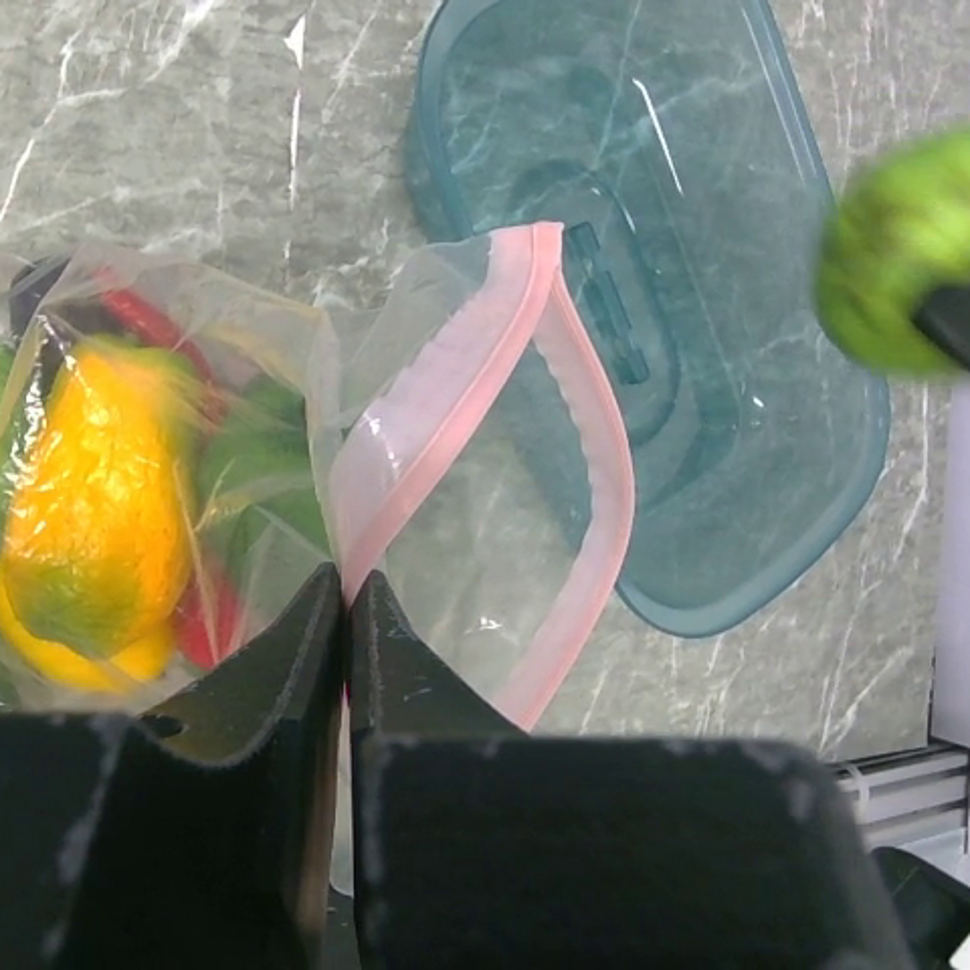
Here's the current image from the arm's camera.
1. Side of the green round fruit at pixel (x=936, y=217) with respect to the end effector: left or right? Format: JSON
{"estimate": "right"}
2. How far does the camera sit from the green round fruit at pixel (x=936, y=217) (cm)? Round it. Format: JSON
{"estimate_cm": 21}
